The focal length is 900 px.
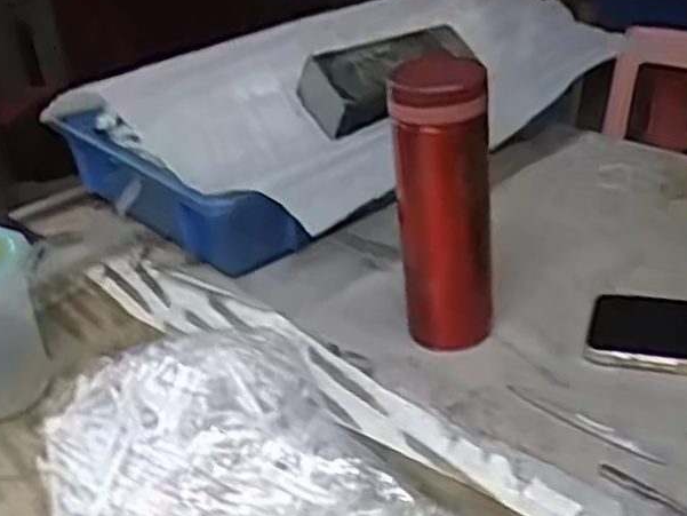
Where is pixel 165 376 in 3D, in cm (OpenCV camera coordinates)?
(-10.1, 6.7, 51.2)

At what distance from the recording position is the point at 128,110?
0.708 meters

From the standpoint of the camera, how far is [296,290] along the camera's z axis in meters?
0.669

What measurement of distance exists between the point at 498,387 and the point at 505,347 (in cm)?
4.4

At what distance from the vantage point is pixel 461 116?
20.58 inches

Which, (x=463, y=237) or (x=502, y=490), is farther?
(x=463, y=237)

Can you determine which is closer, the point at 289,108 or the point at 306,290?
the point at 306,290

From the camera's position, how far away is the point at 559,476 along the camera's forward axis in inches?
19.10

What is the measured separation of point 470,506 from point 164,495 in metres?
0.158

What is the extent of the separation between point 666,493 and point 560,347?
14.6cm

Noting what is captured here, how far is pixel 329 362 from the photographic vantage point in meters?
0.606

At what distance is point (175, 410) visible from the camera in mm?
492

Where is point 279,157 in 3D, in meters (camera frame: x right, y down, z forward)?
(-0.051, -0.080, 0.714)

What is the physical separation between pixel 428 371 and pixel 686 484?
178 millimetres

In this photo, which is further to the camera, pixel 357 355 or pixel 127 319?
pixel 127 319

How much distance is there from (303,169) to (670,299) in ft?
0.940

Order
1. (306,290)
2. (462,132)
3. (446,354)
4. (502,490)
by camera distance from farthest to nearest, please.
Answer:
(306,290) → (446,354) → (462,132) → (502,490)

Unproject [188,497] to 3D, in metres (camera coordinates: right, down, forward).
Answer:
(-0.078, 0.120, 0.453)

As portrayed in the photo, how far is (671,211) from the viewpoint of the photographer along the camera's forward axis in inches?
29.44

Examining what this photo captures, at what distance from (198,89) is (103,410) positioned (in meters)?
0.320

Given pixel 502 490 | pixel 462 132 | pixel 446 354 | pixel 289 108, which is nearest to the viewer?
pixel 502 490

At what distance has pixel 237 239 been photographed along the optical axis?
0.717m

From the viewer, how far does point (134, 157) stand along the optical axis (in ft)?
2.438
